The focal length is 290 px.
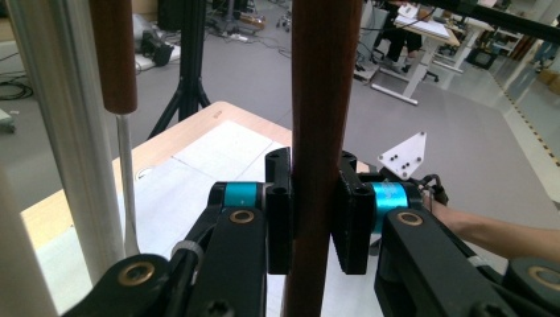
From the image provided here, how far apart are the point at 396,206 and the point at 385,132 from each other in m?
2.359

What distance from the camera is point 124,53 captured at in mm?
145

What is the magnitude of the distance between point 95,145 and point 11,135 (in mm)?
1705

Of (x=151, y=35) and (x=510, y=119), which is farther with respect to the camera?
(x=510, y=119)

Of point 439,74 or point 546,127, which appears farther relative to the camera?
point 439,74

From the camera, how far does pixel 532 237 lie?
41.5cm

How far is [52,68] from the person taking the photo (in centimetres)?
8.7

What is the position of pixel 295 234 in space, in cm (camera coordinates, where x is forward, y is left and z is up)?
(9.4, -0.5, -2.5)

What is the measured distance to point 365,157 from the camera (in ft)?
6.319

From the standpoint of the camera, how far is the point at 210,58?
8.524 ft

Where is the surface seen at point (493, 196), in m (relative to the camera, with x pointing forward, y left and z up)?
(1.961, -1.469, -0.259)

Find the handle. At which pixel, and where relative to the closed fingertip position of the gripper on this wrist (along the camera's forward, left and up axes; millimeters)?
(320, 132), offset (-35, -1, 14)

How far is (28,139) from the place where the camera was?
1.335m

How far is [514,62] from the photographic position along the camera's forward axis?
4.941 m

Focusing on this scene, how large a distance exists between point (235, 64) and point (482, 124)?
260.9cm

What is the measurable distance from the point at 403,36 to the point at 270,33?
1.632 metres

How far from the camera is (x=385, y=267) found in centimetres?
7.4

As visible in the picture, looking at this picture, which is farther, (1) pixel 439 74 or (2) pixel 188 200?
(1) pixel 439 74
